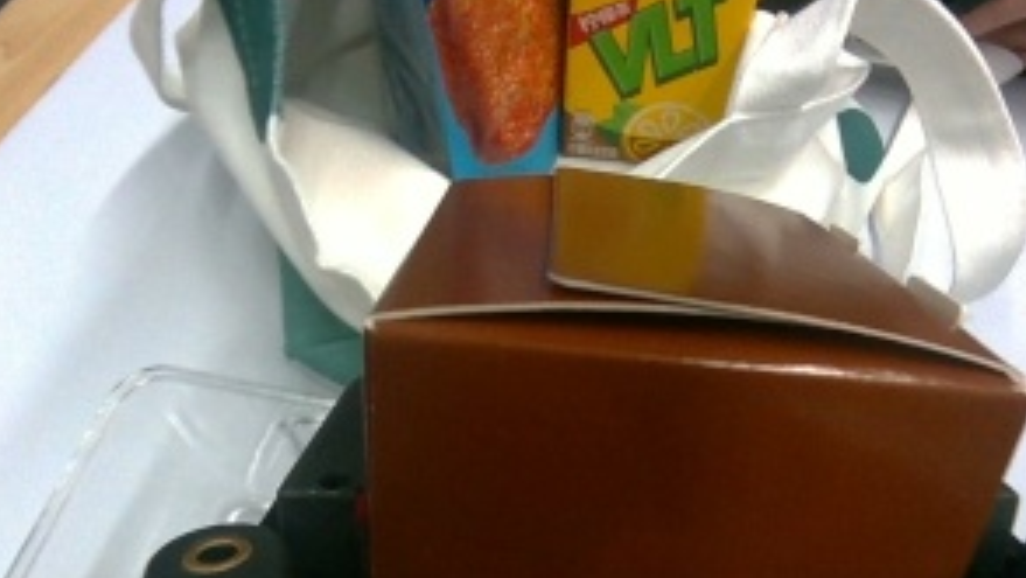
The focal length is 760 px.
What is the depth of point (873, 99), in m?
0.349
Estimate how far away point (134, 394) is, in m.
0.182
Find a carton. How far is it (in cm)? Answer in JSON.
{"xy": [695, 432], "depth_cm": 6.6}
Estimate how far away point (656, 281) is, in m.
0.071
